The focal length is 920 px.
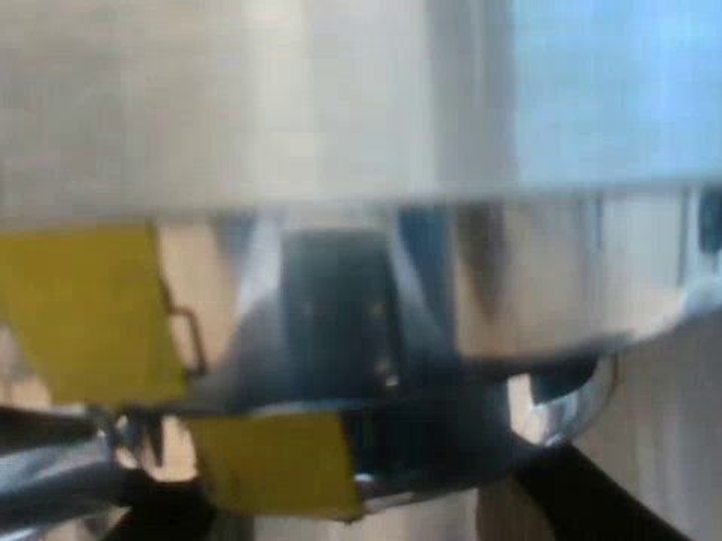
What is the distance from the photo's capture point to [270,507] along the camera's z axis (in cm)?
8.2

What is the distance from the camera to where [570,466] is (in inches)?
3.56

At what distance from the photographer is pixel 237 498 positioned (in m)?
0.082

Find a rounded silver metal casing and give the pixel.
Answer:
[309, 118]

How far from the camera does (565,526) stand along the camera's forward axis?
0.265 ft

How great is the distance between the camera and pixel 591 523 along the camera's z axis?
0.080 metres
